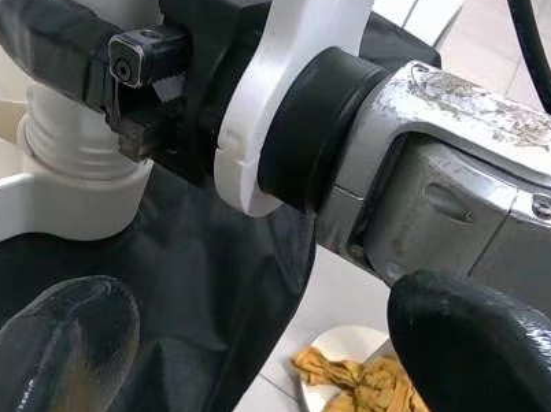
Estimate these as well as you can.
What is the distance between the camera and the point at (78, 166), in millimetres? 222 millimetres
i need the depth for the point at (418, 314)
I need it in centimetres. 9.3 centimetres
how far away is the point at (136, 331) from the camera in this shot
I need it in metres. 0.100 metres
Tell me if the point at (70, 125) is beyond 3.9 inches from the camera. Yes
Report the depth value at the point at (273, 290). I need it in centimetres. 30.5 centimetres
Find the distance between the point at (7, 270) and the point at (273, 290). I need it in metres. 0.137 metres
